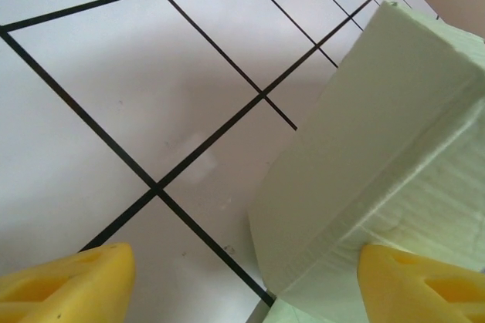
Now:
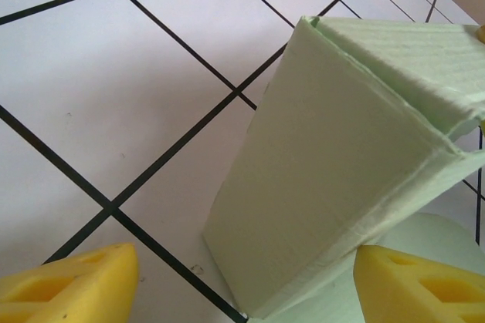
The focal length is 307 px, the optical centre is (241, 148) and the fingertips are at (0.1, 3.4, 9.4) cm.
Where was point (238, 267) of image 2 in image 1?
[271, 246]
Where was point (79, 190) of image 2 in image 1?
[129, 170]
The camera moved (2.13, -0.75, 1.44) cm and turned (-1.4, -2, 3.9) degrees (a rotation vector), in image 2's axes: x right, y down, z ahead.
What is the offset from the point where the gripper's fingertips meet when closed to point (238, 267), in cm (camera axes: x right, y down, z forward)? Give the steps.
Match in image 1: (271, 246)
Lens distortion: small
With the camera's turn undone = (271, 246) rotated by (1.4, 2, -3.9) degrees = (288, 236)
Disparity in x = 288 - 238 = 50 px
Pixels from centre = 288 - 241 = 47 px
Depth = (focal length * move right - pixels from centre * move ahead) / disparity = (307 * 2.13 - 47 * 1.44) / 50 = (653.91 - 67.68) / 50 = 586.23 / 50 = 11.7 cm
Right of the camera = (x - centre x) * depth / focal length = (238 - 241) * 11.7 / 307 = -0.1 cm
Down from the camera = (y - centre y) * depth / focal length = (267 - 148) * 11.7 / 307 = 4.5 cm
Offset = (right, down, depth) - fingertips = (-0.1, 4.5, 11.7) - (0.1, 3.4, 9.4) = (-0.2, 1.1, 2.3) cm
Between the fingers? no
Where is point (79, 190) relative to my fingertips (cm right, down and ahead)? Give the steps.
Match in image 1: (129, 170)
Lens distortion: small
With the camera's turn undone = (129, 170) rotated by (1.4, 2, -3.9) degrees = (143, 169)
Disparity in x = 143 - 79 = 64 px
Pixels from centre = 143 - 241 = -98 px
Depth = (focal length * move right - pixels from centre * move ahead) / disparity = (307 * 2.13 - (-98) * 1.44) / 64 = (653.91 - (-141.12)) / 64 = 795.03 / 64 = 12.4 cm
Right of the camera = (x - centre x) * depth / focal length = (79 - 241) * 12.4 / 307 = -6.5 cm
Down from the camera = (y - centre y) * depth / focal length = (190 - 148) * 12.4 / 307 = 1.7 cm
Offset = (right, down, depth) - fingertips = (-6.5, 1.7, 12.4) - (0.1, 3.4, 9.4) = (-6.6, -1.7, 3.0) cm
Between the fingers? no
